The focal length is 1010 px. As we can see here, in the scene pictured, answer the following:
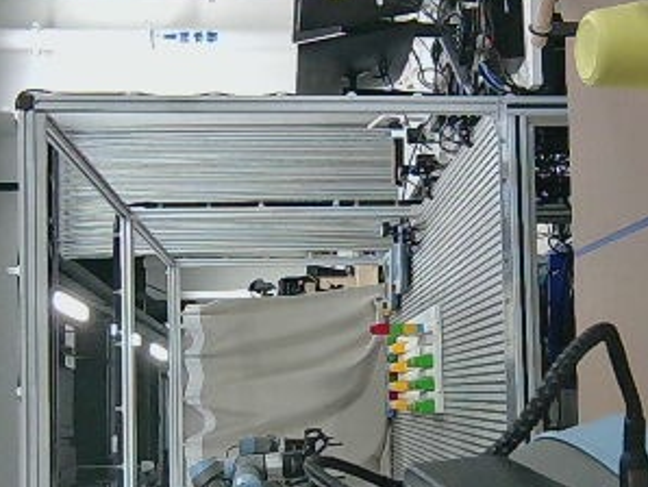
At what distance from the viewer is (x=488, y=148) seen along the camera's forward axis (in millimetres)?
2158

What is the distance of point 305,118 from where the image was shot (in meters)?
2.329

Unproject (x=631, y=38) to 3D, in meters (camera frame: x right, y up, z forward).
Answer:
(0.229, 0.152, 0.757)

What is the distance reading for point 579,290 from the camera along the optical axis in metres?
1.346

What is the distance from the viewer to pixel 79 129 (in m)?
2.348

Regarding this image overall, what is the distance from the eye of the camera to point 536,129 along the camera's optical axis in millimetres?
2087

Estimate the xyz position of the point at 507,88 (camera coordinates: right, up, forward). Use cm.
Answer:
(38.0, 31.9, 210.0)

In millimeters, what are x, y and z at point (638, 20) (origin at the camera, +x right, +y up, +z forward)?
(235, 166, 760)

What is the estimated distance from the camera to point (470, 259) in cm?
239.6

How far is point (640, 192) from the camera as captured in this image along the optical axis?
1117 mm

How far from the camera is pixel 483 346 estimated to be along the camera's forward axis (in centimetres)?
227.7

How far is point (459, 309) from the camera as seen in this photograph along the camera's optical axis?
8.371ft
